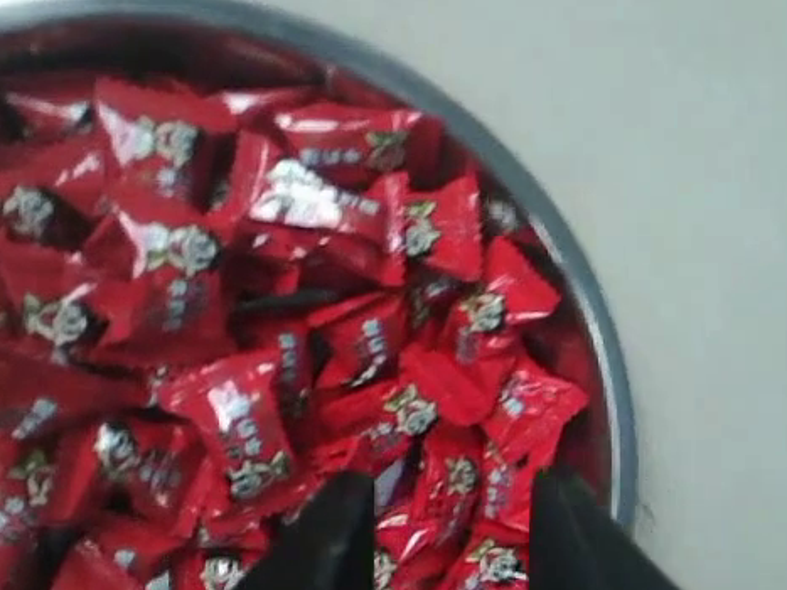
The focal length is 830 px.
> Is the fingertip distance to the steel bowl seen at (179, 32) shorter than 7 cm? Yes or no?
No.
